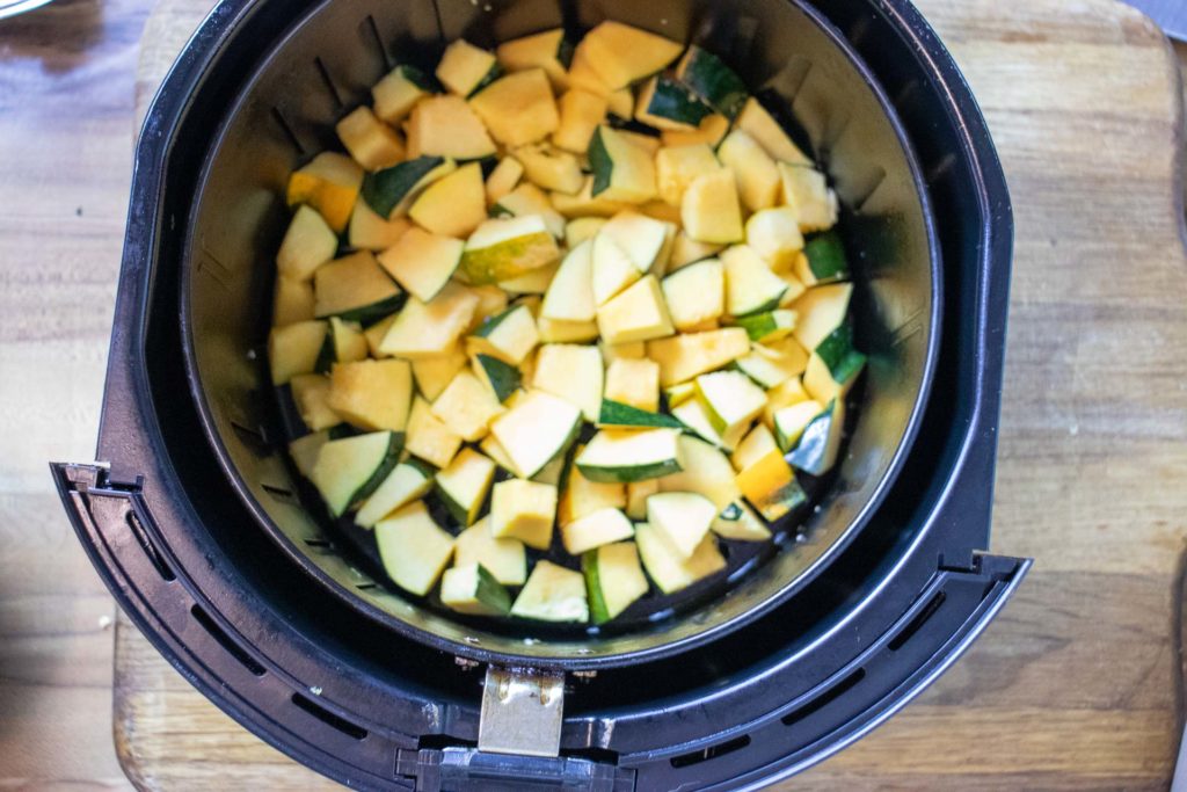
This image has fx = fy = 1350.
Prompt: Which lies at a shorter distance from the camera: the metal latch or the spot at pixel (613, 379)?
Response: metal latch

Prompt: What's the depth of the spot at pixel (961, 122) in this frame? (Unit: mm)
Response: 342

Prompt: Camera distance of the cubed squash at pixel (627, 53)? (Unit: mm)
Response: 410

Prompt: From where this photo was taken, how far away is the diced vegetable pile? (Unit: mm)
Response: 407

Prompt: What's the as-the-crow-flies distance from the spot at pixel (961, 122) to the cubed squash at pixel (627, 53)? (Unit: mm)
Response: 113

Prompt: I'm trying to figure out if the vent slot in basket at pixel (711, 751) or the spot at pixel (663, 344) is closer to the camera. Which?
Response: vent slot in basket at pixel (711, 751)

